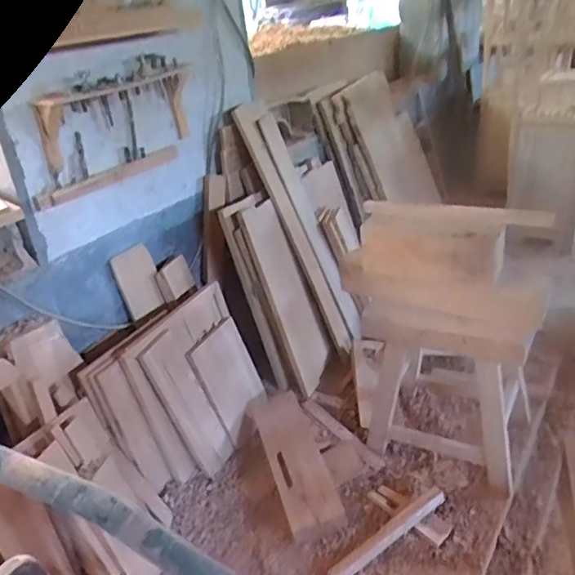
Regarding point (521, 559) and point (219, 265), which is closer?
point (521, 559)

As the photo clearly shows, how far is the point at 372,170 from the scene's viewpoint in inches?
93.77

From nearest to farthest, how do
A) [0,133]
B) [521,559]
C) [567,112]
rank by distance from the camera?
[0,133]
[521,559]
[567,112]

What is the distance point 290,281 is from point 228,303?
278 mm

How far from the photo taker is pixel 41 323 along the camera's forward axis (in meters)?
1.470

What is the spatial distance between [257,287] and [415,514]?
0.850 metres

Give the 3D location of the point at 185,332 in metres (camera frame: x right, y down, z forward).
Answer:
(-0.315, 0.138, 1.737)

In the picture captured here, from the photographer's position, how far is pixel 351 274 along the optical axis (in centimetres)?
161.4

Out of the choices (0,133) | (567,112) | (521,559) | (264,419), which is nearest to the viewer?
(0,133)

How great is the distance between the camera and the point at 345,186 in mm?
2422

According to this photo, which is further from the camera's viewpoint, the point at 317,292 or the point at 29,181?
the point at 317,292

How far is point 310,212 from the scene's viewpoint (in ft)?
6.866

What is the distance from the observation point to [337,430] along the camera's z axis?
6.148 feet

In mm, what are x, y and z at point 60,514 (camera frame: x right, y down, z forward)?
(-542, 544, 1341)

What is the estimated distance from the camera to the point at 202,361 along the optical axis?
5.873 ft

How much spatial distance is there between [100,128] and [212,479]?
3.583 ft

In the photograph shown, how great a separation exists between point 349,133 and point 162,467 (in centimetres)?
145.4

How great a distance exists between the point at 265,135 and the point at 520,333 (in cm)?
104.1

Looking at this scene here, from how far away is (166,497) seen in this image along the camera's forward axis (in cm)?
168.5

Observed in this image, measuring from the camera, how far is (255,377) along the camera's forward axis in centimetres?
196.5

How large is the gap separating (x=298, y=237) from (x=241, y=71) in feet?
1.970

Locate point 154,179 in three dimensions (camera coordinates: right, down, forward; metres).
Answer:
(-0.402, -0.328, 1.697)

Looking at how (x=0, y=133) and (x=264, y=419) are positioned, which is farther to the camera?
(x=264, y=419)
